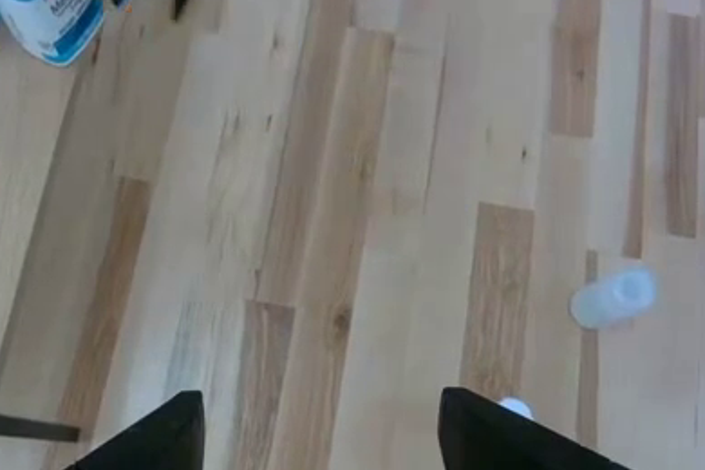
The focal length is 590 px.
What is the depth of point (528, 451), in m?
0.078
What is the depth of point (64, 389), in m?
0.443
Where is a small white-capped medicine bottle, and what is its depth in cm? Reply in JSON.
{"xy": [617, 297], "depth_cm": 40.1}
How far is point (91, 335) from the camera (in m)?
0.453
